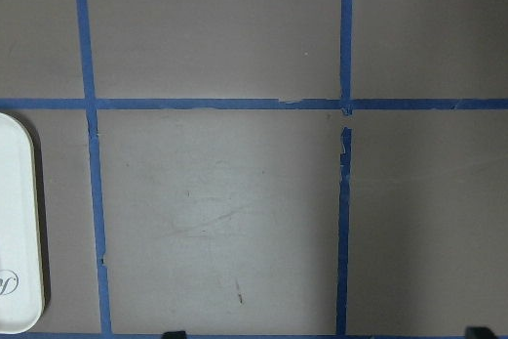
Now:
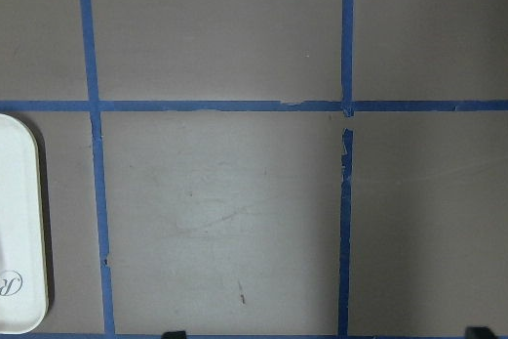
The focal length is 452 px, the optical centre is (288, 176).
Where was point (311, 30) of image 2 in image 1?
[309, 28]
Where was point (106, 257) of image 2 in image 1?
[103, 256]
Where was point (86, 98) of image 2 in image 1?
[82, 96]
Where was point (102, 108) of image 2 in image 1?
[99, 106]
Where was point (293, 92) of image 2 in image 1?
[292, 90]
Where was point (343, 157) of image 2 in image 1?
[342, 156]
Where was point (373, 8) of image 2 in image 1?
[372, 5]
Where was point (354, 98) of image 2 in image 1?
[353, 96]
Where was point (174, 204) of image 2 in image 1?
[171, 203]
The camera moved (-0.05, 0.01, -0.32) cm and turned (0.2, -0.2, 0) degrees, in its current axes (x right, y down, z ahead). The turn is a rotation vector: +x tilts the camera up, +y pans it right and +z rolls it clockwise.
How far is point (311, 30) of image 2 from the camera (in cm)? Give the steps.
Same point in image 1: (309, 28)
Lens distortion: small
Corrected for the turn = (309, 28) rotated by (-0.2, 0.2, 0) degrees = (311, 30)
Shift in x = 311 - 311 = 0 px, too small to triangulate
Estimated depth ≈ 41.7 cm
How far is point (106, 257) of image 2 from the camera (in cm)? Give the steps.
Same point in image 1: (103, 256)
Lens distortion: small
Corrected for the turn = (103, 256) rotated by (-0.2, 0.2, 0) degrees = (105, 258)
Shift in x = 105 - 106 = -1 px, too small to triangulate
Estimated depth ≈ 45.8 cm
